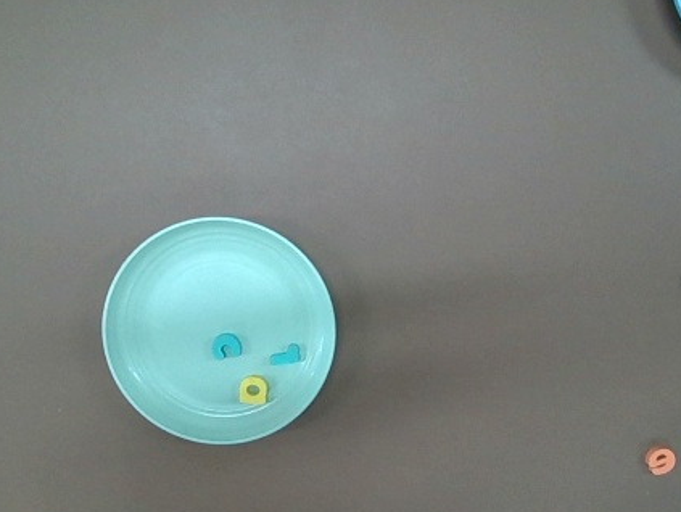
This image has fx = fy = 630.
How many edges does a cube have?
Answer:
Twelve edges.
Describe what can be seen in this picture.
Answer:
A pale turquoise plate holding two blue pieces and one yellow piece sits on a gray-brown surface, with an orange piece off to the lower right and a bit of something blue in the top right corner.
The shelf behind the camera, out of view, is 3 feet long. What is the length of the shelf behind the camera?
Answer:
The shelf is 3 feet long.
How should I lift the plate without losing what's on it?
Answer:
Hold it by the rim on opposite sides and keep it level as you raise it.
I need to know if point (485, 396) is closer than 30 cm to the camera. Write 1 for yes and 0 for no.
Answer:
0
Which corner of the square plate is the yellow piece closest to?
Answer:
None, the plate is round.
